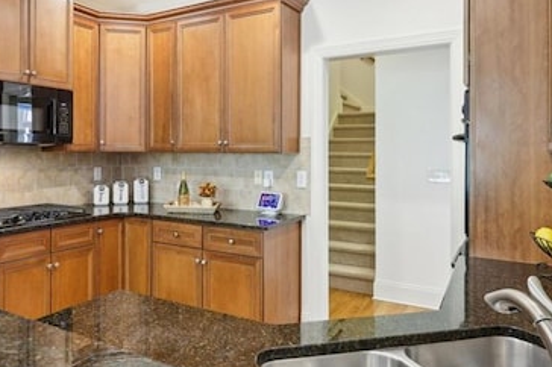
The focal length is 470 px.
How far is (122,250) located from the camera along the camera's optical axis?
3.54 meters

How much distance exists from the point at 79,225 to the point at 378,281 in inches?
110

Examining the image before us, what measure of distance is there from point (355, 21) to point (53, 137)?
7.60ft

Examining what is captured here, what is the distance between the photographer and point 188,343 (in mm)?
1167

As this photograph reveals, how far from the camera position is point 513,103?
207 cm

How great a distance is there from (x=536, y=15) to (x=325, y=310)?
2.48 m

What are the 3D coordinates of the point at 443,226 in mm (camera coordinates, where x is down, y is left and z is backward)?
(361, -1429, -4345)

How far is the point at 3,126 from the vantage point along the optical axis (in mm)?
2763

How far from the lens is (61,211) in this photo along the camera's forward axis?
321cm

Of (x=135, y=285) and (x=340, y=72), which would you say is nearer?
(x=135, y=285)

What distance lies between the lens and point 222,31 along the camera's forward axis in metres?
3.43

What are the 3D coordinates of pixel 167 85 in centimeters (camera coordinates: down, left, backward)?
(-81, 91, -373)

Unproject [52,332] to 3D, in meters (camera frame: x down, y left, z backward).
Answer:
(0.27, 0.41, -0.83)

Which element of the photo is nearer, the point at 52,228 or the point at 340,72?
the point at 52,228

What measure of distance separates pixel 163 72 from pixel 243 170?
1.06 m

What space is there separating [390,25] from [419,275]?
7.48 ft

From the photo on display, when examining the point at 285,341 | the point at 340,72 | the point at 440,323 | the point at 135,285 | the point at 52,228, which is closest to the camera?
the point at 285,341

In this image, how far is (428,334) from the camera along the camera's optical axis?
1344 mm

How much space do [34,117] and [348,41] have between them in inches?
89.9

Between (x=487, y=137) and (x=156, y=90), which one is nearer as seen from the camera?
(x=487, y=137)

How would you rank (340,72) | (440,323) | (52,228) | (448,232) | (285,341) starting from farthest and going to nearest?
(340,72), (448,232), (52,228), (440,323), (285,341)

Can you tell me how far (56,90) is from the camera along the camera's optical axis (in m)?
3.12

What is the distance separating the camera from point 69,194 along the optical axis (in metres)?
3.76
